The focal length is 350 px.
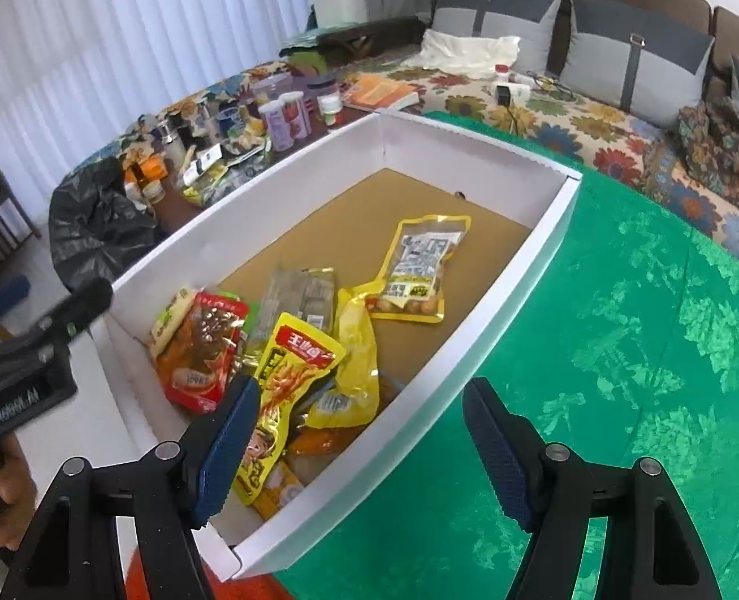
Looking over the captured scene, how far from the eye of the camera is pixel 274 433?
11.11 inches

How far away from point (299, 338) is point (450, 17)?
151.1 centimetres

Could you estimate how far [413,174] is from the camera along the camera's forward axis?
52.3 cm

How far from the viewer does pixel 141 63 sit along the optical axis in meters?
1.826

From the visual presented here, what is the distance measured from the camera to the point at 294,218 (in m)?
0.483

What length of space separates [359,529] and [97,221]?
0.727m

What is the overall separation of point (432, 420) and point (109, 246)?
0.617 metres

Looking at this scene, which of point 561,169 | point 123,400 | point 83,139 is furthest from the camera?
point 83,139

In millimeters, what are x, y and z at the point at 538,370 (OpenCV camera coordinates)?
(162, 69, 303)

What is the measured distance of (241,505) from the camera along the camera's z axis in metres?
0.247

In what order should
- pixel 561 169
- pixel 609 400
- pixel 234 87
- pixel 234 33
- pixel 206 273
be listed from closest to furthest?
pixel 609 400 < pixel 561 169 < pixel 206 273 < pixel 234 87 < pixel 234 33

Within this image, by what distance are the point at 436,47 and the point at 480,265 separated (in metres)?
1.279

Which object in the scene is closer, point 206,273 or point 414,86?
point 206,273

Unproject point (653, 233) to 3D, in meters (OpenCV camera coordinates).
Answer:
(0.433, -0.097, 0.393)

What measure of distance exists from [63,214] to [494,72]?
1.313 m

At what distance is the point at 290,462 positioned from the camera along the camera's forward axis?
0.283 m

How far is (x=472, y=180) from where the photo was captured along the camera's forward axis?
1.466 ft

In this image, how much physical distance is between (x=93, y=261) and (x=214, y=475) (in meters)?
0.625

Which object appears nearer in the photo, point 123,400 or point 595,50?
point 123,400

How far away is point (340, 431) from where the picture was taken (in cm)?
28.9

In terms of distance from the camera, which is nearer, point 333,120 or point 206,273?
point 206,273

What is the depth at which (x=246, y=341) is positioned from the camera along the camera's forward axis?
0.323m

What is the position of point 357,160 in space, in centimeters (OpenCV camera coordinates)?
(-1.9, -21.7, 51.2)
